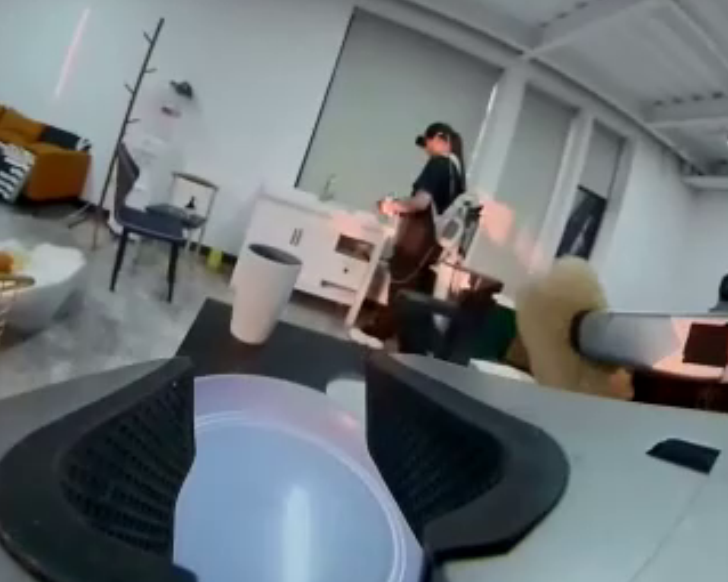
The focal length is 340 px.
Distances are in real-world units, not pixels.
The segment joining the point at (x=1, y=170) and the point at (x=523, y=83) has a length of 4.54 metres.
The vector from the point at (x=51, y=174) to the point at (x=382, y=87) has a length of 2.83 metres.
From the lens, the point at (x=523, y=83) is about 2.90 metres away.
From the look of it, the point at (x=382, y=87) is 2.68 metres from the camera.
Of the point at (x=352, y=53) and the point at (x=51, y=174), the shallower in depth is the point at (x=51, y=174).
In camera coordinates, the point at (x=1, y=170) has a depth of 1.49 metres.
